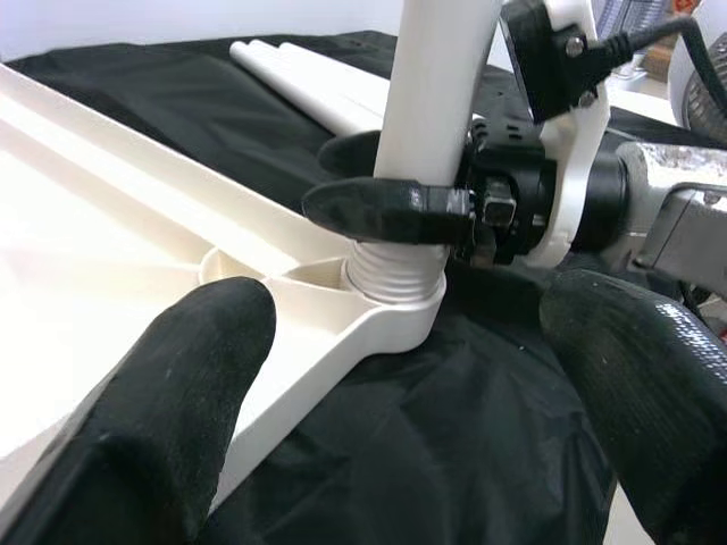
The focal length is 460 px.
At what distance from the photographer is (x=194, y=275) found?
21.2 cm

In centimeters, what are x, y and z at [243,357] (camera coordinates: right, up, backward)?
(-2.2, -1.5, -8.1)

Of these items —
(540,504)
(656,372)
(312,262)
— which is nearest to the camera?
(656,372)

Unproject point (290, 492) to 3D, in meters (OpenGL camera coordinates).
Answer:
(-0.027, -0.073, -0.154)

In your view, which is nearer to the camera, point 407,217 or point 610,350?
point 610,350

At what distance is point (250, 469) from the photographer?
0.156 m

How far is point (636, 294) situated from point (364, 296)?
0.435 ft

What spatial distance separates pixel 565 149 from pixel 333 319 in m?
0.119

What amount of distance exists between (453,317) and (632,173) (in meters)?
0.104

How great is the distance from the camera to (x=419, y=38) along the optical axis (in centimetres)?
16.6

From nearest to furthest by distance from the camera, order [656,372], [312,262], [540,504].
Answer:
[656,372], [540,504], [312,262]

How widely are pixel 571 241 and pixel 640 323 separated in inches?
5.16

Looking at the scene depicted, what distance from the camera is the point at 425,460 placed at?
169 mm

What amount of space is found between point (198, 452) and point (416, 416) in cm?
13.2

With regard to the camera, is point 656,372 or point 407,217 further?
point 407,217

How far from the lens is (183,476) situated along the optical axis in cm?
6.1

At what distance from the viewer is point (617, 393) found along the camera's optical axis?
7.3 cm

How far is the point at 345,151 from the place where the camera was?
23.7 centimetres

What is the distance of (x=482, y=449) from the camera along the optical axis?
0.175 meters

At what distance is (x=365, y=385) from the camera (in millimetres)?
195

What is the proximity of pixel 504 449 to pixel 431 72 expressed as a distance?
14.4 cm

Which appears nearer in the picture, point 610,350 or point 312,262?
point 610,350

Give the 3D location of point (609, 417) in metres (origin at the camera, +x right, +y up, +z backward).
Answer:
(0.039, -0.023, -0.075)
